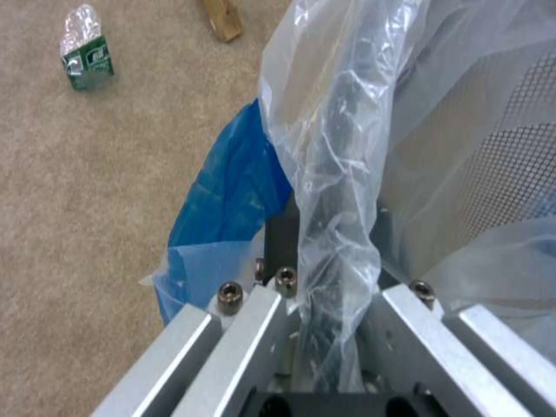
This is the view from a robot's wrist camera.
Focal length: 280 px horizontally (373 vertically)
<question>At what distance from the camera does the green packet appear (centimeters)? Answer in JSON.</question>
<answer>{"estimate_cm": 51.0}</answer>
<question>What is the longest measurement of the green packet (centimeters)? Answer in JSON.</question>
<answer>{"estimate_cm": 7.9}</answer>
